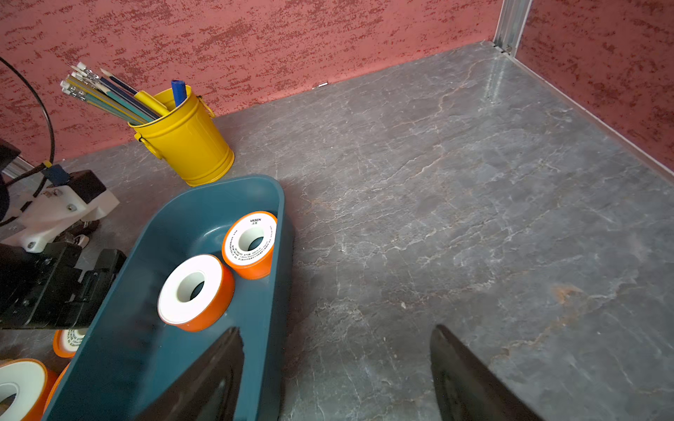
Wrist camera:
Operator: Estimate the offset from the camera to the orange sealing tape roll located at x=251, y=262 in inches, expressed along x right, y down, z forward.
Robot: -3.4, 2.2, 9.8
